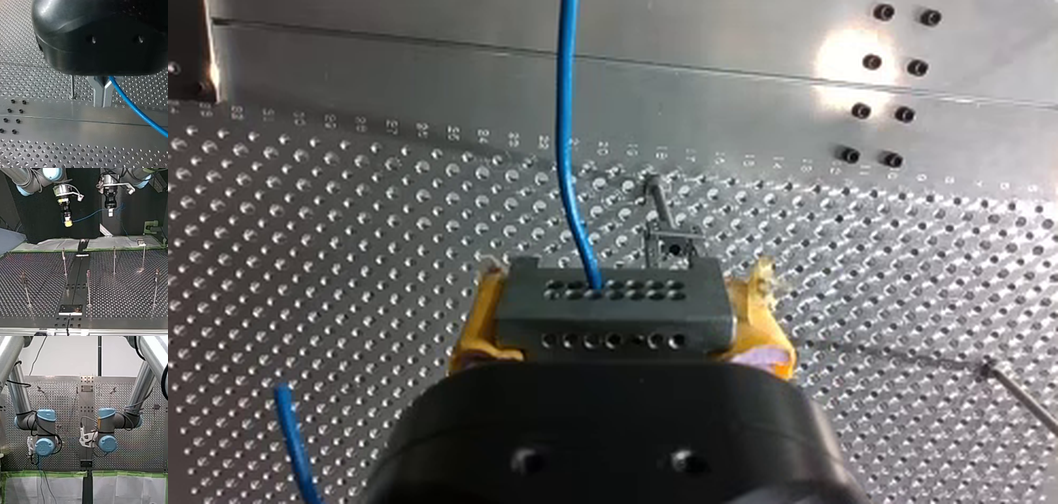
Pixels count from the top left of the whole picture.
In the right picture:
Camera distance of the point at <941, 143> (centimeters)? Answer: 43.3 cm.
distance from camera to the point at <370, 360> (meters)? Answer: I'd say 0.484 m.
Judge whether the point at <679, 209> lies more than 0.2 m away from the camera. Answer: Yes
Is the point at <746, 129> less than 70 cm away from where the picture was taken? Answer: Yes
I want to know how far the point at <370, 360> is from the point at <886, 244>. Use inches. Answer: Roughly 15.4 in.
